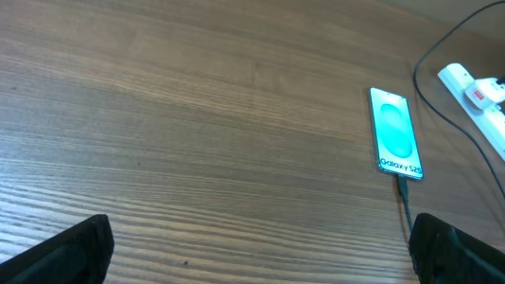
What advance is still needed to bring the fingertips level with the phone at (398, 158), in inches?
11.2
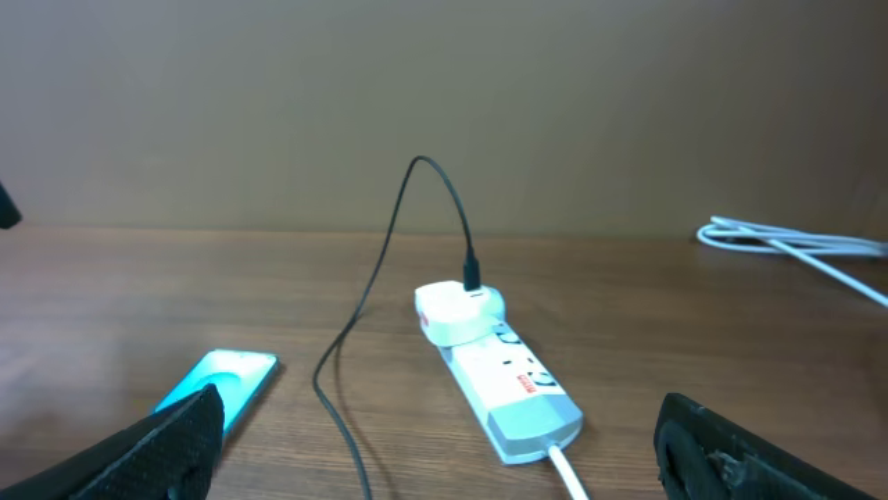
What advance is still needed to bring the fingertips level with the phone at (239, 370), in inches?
8.9
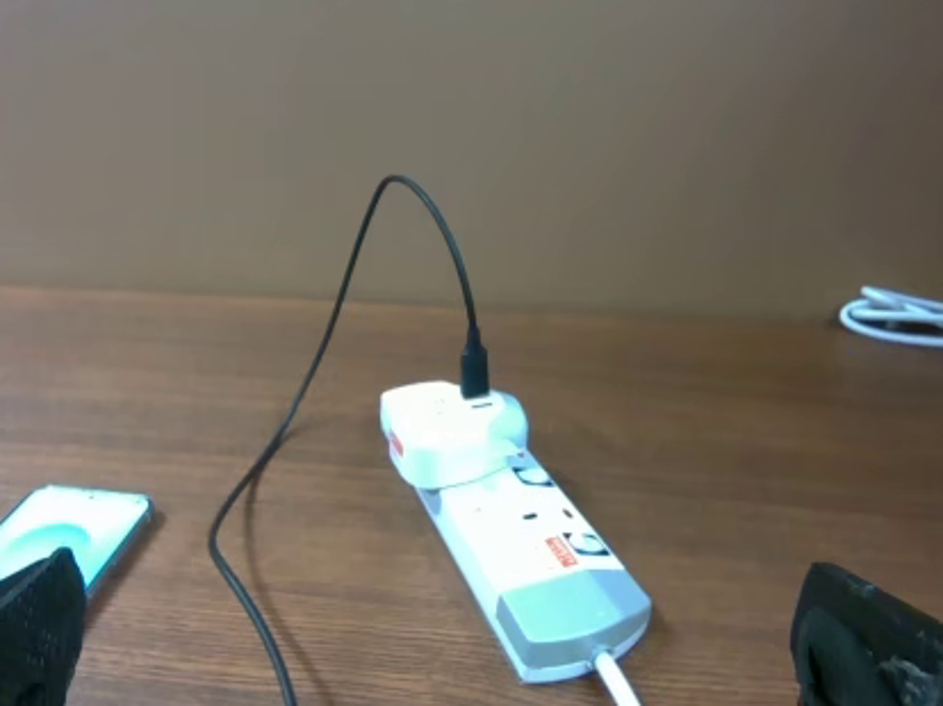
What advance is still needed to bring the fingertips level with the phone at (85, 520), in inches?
8.7
